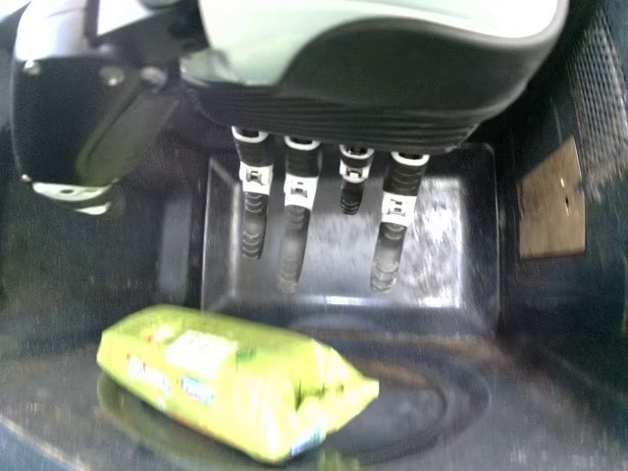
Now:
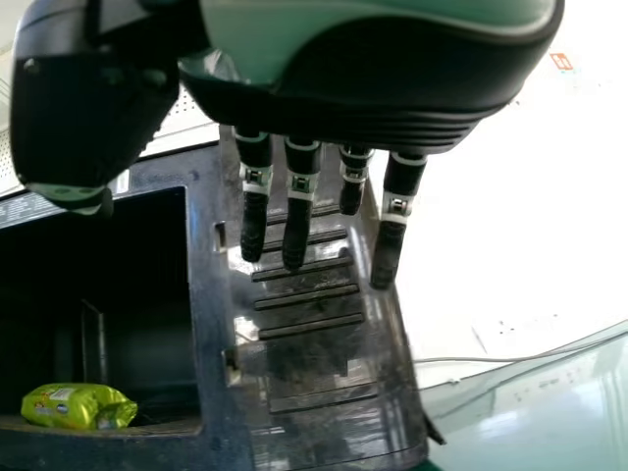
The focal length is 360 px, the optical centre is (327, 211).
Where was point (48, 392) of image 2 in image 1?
[160, 337]
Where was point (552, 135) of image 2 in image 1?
out of view
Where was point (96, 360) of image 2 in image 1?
[223, 252]
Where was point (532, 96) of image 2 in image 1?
out of view
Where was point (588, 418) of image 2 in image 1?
out of view
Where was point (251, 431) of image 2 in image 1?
out of view
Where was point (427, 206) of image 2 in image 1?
out of view
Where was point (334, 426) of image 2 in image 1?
out of view
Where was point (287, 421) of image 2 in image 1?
out of view
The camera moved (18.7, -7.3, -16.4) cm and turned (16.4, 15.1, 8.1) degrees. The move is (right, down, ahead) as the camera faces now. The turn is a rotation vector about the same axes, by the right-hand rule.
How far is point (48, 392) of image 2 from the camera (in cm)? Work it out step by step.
In image 1: (160, 337)
Lens distortion: too large to triangulate
Depth by eye: about 27.8 cm
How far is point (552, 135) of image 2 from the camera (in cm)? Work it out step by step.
In image 1: out of view, so can't triangulate
Depth by eye: about 82.2 cm
